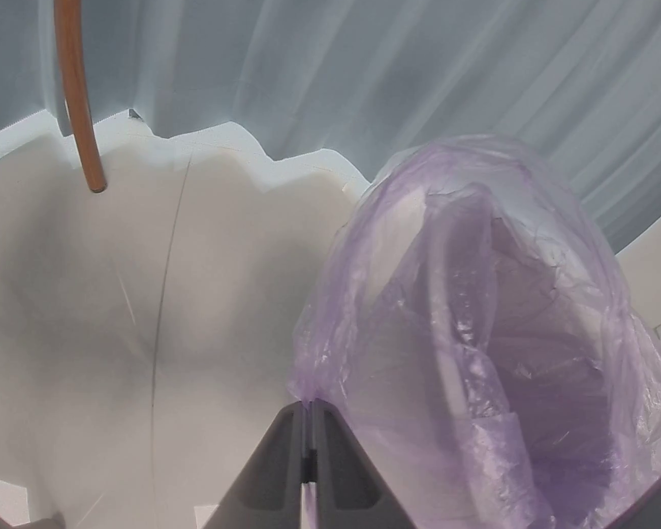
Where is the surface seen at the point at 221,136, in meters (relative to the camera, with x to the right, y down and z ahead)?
(-0.214, -0.259, 0.473)

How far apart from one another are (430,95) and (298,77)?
246mm

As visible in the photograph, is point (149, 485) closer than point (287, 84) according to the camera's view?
Yes

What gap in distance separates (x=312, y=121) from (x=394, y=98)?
0.15 m

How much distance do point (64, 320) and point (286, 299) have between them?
27.6 cm

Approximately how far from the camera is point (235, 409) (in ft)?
0.81

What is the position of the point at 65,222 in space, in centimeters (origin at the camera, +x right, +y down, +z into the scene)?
(-34.9, -6.0, 24.6)

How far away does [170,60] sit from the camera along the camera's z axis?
10.03 inches

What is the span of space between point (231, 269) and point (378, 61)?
41.7cm

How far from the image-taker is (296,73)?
13.56 inches

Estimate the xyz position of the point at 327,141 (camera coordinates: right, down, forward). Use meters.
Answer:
(-0.002, -0.251, 0.512)

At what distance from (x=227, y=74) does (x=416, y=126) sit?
360 mm

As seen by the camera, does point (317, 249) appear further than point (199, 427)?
Yes

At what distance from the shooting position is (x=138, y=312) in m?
0.25

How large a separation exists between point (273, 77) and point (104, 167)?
31.1 cm

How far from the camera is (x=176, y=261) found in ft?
0.99

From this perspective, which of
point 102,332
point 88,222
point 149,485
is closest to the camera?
point 149,485

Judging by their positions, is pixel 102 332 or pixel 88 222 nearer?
pixel 102 332

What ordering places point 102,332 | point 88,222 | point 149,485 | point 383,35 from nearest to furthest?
1. point 149,485
2. point 102,332
3. point 88,222
4. point 383,35

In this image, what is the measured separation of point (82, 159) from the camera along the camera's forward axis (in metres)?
0.24

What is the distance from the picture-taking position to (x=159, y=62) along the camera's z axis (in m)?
0.27

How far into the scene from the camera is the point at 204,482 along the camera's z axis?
0.625 ft

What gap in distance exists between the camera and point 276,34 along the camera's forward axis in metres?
0.32
